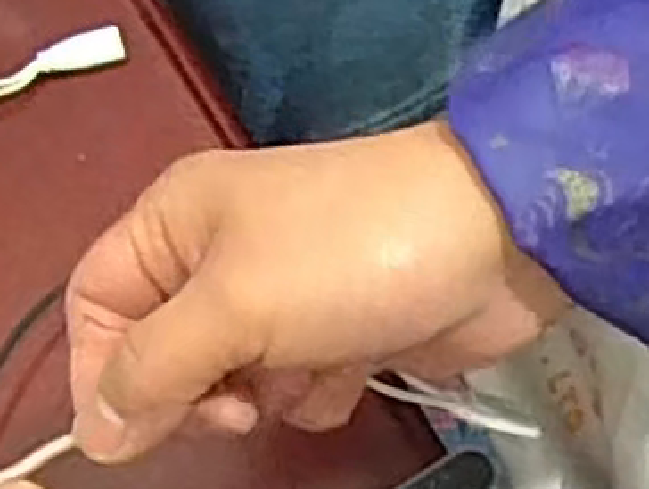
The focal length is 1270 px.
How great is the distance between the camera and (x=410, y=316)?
0.27 metres

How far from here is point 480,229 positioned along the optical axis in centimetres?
26.9

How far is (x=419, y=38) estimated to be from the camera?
440 mm

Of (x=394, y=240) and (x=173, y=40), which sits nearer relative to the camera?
(x=394, y=240)

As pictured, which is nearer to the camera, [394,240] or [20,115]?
[394,240]

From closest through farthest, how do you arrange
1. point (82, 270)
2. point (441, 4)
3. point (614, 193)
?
1. point (614, 193)
2. point (82, 270)
3. point (441, 4)

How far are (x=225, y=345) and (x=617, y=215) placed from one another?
8.8 cm

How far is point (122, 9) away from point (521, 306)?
0.27 meters

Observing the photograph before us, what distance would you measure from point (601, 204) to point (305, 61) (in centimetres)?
27.9

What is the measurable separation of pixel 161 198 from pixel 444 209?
0.07 meters

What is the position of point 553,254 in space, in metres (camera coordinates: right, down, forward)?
(0.049, 0.002, 0.268)

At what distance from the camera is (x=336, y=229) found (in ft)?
0.87

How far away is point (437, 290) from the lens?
0.885 feet

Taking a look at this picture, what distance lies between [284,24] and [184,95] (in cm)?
5.2

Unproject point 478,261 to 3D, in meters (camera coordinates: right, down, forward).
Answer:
(0.033, 0.004, 0.270)

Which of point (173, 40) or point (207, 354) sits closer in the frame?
point (207, 354)

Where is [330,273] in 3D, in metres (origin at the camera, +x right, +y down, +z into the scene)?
(0.001, 0.006, 0.266)

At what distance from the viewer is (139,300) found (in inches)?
11.84

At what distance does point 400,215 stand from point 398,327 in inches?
0.95

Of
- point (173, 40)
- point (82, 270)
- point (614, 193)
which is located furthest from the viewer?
point (173, 40)

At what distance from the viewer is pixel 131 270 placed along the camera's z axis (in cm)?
29.9

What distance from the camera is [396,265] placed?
0.27 m

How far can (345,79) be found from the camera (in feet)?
1.64
